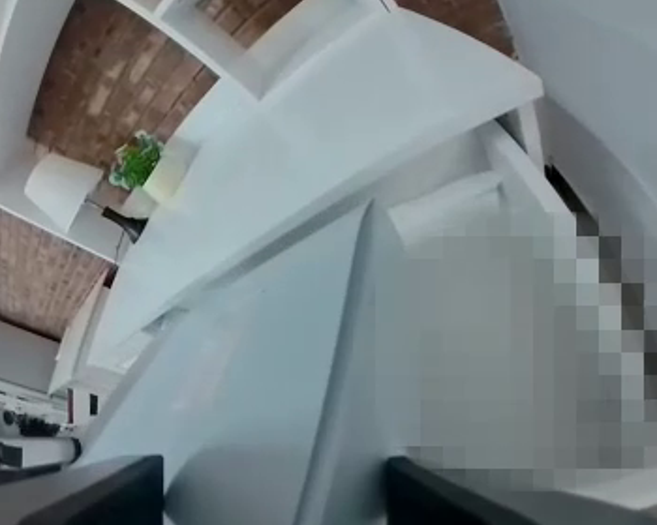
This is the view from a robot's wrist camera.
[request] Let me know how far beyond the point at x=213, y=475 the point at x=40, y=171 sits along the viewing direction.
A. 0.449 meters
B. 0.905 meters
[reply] A.
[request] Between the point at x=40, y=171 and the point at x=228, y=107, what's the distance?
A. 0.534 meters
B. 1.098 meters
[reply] A.
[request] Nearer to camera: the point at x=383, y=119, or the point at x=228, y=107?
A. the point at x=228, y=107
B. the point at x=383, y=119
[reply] B.
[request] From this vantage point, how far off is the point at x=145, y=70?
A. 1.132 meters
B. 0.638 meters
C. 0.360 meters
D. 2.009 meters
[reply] B.
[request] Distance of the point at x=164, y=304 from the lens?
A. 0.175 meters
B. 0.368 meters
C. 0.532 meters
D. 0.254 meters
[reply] B.
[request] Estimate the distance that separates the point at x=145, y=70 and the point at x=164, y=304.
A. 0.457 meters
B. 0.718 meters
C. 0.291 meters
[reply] B.
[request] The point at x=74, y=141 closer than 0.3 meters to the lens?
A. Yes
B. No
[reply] B.
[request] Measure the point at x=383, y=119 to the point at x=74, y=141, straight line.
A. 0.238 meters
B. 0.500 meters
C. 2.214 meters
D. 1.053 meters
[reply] D.
